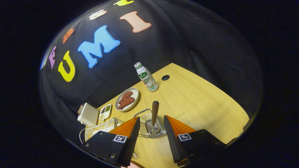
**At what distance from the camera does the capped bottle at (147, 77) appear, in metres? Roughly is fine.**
About 0.37 metres

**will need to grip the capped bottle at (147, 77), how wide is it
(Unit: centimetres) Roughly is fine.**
About 6 centimetres

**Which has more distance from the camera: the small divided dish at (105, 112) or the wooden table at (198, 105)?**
The small divided dish

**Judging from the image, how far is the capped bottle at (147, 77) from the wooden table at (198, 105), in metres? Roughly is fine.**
About 0.27 metres

